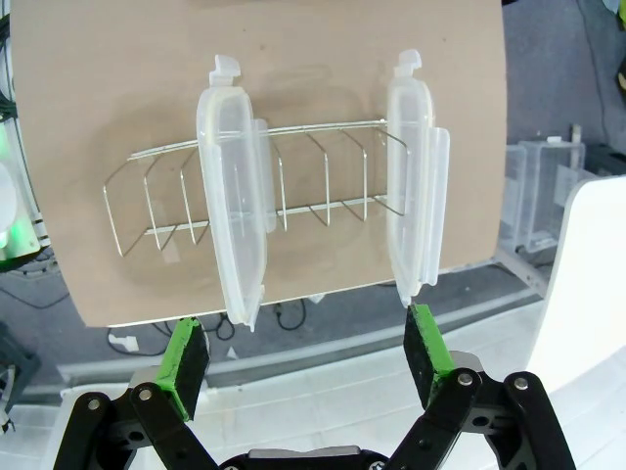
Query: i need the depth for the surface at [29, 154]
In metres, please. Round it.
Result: approximately 0.31 m
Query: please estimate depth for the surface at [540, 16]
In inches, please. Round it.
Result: approximately 47 in
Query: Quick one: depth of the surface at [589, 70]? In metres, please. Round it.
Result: approximately 1.34 m
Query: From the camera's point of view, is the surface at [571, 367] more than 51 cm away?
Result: yes
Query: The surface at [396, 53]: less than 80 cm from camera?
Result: yes
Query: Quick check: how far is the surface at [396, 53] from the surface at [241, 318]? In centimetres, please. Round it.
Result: approximately 32 cm
